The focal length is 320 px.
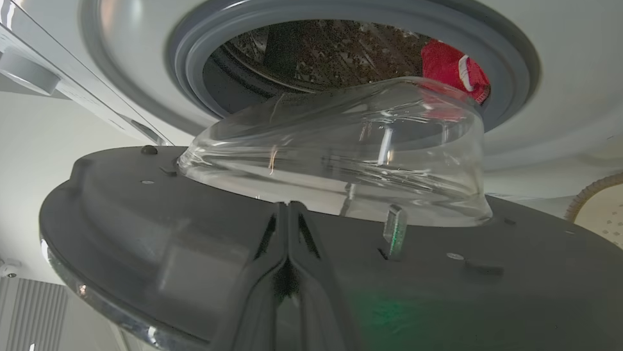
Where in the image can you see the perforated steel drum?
(329, 51)

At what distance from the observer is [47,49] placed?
231 mm

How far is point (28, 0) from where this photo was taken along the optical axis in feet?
0.573

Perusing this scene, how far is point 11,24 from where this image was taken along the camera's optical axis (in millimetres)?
201

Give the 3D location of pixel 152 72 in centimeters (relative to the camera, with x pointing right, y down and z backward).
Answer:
(-14.6, -9.4, -27.7)

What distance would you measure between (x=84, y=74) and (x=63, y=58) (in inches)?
0.99

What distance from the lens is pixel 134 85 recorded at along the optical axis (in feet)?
0.969

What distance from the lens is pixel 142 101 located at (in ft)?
1.045

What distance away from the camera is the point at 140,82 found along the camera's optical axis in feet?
0.958

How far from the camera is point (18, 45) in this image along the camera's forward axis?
234mm

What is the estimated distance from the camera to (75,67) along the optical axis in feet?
0.835

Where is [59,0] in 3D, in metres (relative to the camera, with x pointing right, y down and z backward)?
(-0.151, -0.106, -0.173)
